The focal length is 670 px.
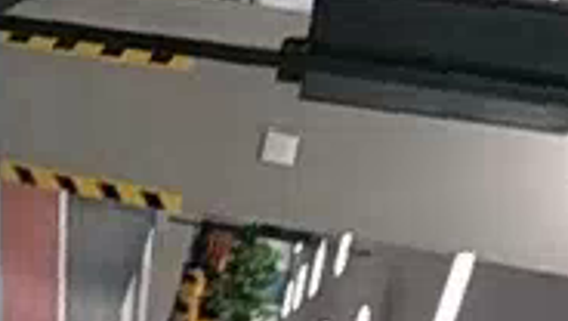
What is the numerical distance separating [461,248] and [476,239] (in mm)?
70

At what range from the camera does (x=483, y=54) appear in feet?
5.622

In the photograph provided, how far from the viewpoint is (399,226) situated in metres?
2.773

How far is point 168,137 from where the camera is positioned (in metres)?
2.620

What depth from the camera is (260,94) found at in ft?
8.277

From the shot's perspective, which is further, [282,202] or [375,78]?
[282,202]

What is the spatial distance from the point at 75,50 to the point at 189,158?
2.040 ft

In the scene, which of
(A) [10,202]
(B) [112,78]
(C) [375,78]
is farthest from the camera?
(A) [10,202]

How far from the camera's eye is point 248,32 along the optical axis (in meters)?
2.731

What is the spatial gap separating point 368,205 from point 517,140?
1.904ft

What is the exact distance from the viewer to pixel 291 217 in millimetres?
2770

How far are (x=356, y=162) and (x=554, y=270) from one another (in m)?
0.888

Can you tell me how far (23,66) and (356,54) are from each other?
4.737 ft

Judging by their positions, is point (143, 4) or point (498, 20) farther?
point (143, 4)

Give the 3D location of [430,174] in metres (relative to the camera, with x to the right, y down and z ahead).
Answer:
(0.532, 0.046, 2.653)

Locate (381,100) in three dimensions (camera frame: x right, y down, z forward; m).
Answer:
(0.248, -0.163, 1.841)

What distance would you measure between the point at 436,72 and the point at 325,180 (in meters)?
1.065

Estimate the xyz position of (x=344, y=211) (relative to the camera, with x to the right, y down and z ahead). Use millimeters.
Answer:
(222, 196, 2749)

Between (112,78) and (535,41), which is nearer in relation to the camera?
(535,41)

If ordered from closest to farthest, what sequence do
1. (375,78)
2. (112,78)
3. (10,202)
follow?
(375,78), (112,78), (10,202)

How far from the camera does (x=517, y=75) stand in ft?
5.638

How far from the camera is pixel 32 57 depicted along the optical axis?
2474 millimetres

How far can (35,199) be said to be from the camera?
331.7 centimetres
